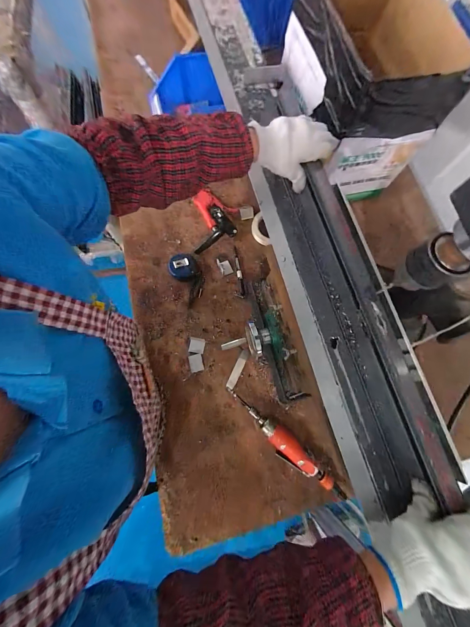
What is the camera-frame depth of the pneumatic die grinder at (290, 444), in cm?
54.2
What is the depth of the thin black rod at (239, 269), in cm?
65.7
